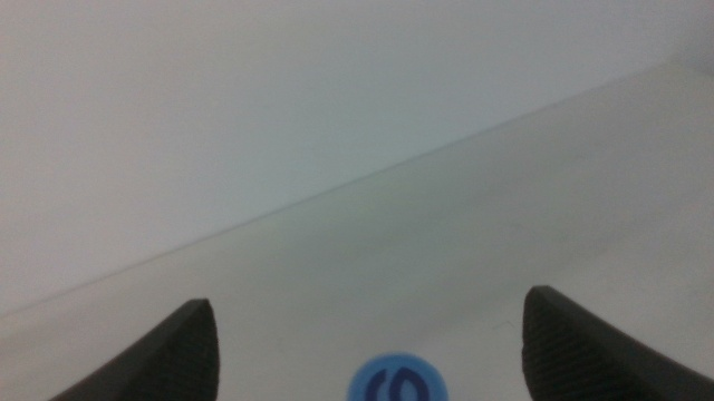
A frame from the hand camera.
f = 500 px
Does pixel 261,156 lie beyond 590 millimetres of the camera?
=> no
Does pixel 624,297 lie beyond 900 millimetres of the camera?
=> no
Does pixel 287,322 lie beyond 630 millimetres of the camera?
=> no
Does pixel 566,60 lie beyond 420 millimetres of the camera?
=> yes
Does the blue cap at 397,382 lie beyond 600 millimetres of the camera?
=> no
Does pixel 414,302 lie beyond 200 millimetres of the camera?
=> yes
